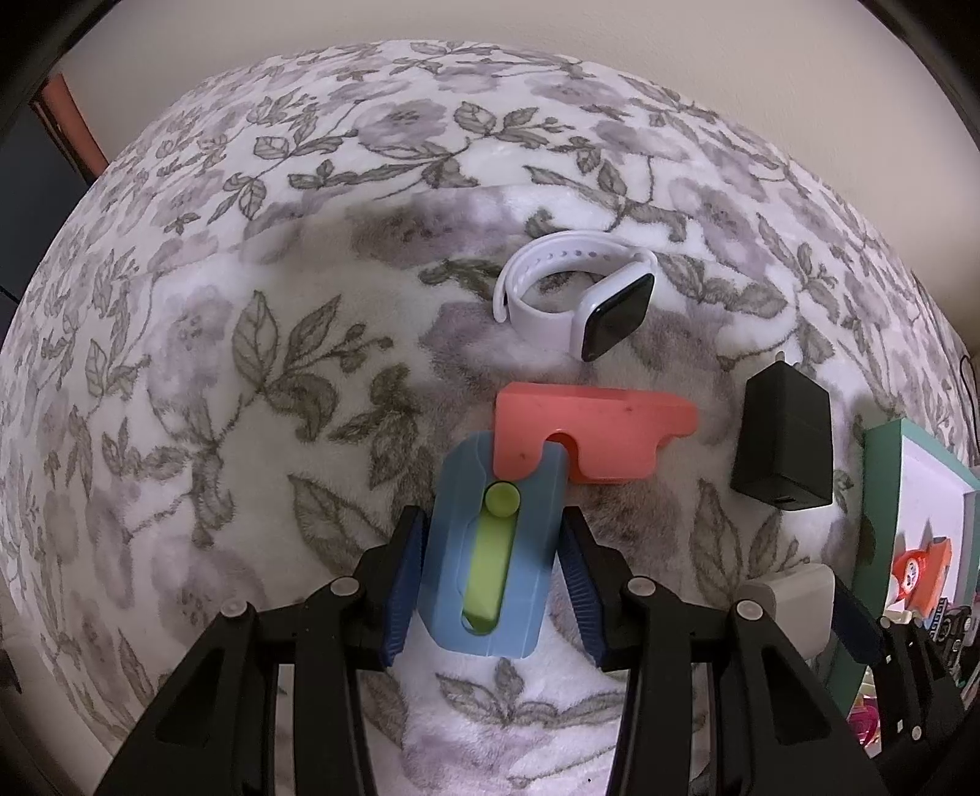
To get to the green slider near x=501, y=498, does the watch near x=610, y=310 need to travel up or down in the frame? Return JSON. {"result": "down"}
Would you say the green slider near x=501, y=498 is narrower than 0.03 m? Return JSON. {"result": true}
